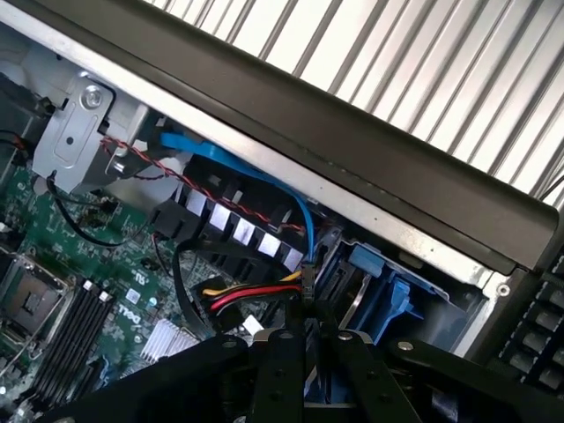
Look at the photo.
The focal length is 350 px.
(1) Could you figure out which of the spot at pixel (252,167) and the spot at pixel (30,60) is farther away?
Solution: spot at pixel (30,60)
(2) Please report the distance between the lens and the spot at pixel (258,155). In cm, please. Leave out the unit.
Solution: 16.8
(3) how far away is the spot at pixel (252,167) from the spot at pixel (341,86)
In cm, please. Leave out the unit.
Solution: 19.7
